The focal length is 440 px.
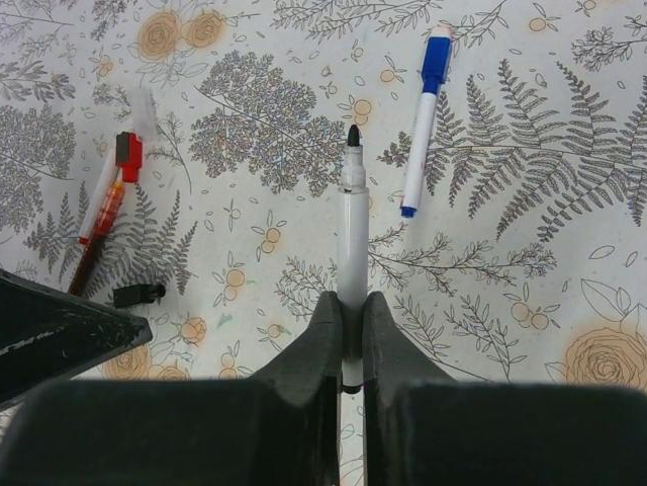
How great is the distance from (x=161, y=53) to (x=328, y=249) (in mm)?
203

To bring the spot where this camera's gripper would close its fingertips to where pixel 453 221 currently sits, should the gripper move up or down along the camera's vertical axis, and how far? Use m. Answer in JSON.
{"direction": "up", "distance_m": 0.032}

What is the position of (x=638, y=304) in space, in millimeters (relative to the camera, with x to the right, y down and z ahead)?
(152, 30, 198)

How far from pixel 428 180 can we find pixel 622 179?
9.8cm

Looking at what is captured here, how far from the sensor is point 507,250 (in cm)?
22.4

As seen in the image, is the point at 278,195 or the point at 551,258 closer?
the point at 551,258

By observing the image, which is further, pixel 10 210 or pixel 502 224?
pixel 10 210

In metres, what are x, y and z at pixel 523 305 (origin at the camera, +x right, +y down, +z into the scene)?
(0.103, 0.032, 0.217)

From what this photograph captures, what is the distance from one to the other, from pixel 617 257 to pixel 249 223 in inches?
8.22

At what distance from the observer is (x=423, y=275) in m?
0.239

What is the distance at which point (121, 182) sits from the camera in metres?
0.322

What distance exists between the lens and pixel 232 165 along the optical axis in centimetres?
29.5

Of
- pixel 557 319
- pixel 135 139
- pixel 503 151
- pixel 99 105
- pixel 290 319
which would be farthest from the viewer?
pixel 99 105

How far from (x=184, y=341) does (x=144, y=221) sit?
0.091 m

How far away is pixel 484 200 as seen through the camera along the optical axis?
232 millimetres

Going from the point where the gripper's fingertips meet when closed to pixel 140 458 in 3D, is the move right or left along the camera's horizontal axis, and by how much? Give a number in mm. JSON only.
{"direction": "left", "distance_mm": 24}

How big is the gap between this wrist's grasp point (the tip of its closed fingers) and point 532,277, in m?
0.119

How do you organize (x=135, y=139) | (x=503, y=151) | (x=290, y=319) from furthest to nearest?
(x=135, y=139)
(x=290, y=319)
(x=503, y=151)

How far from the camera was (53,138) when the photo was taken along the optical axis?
36.1 centimetres

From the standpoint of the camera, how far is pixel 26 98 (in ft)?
1.244

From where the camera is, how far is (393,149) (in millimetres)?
256

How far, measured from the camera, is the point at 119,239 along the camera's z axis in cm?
32.0

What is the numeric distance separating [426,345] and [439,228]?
6.5 centimetres

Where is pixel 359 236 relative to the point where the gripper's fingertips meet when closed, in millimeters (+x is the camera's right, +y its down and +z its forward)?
(0, -22, -26)

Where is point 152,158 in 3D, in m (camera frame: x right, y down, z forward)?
(-0.121, -0.060, 0.321)

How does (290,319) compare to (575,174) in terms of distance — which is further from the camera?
(290,319)

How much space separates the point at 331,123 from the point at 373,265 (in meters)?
0.094
